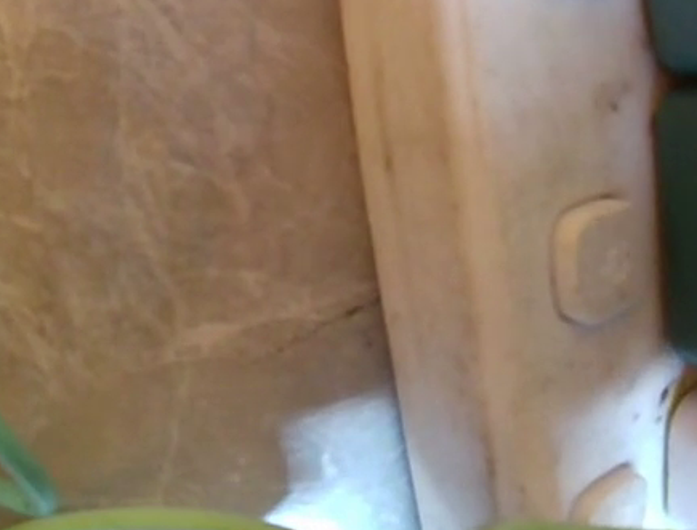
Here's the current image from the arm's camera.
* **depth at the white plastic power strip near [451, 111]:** 72mm
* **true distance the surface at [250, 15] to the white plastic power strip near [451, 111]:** 35mm
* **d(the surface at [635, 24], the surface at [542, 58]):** 17mm
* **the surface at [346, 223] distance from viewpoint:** 101mm
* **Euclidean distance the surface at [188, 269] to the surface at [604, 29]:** 63mm
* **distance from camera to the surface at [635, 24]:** 78mm
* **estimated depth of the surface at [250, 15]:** 88mm
